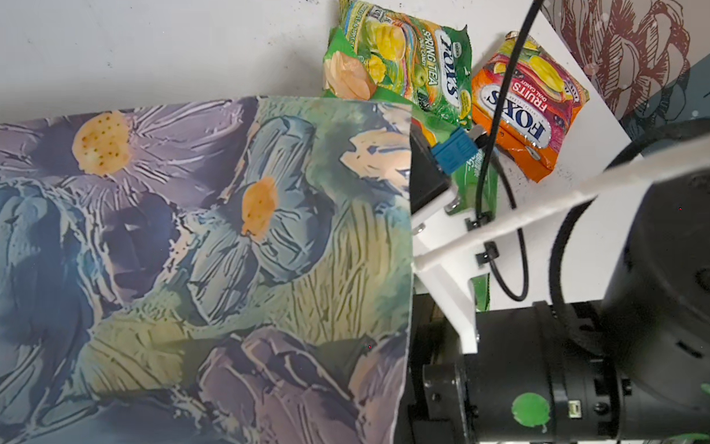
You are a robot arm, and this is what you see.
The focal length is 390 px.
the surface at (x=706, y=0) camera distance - 0.467 m
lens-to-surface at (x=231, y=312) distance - 0.143 m
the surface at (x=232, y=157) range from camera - 0.178 m
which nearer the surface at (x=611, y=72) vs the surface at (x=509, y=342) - The surface at (x=509, y=342)
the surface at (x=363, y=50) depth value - 0.400 m
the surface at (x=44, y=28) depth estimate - 0.344 m
